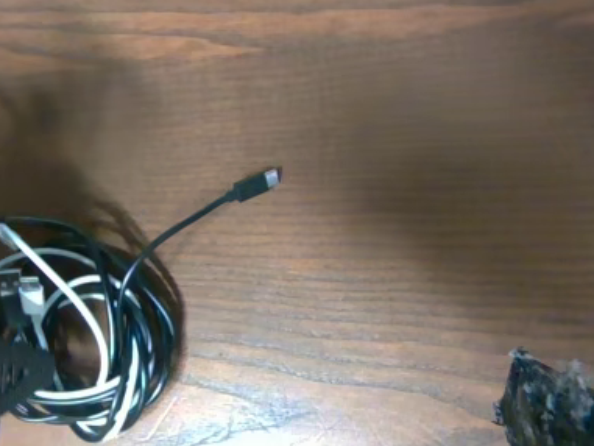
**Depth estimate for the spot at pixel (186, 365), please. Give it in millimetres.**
240 mm

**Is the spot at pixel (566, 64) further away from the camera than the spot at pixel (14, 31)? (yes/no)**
no

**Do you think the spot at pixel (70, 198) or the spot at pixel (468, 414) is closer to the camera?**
the spot at pixel (468, 414)

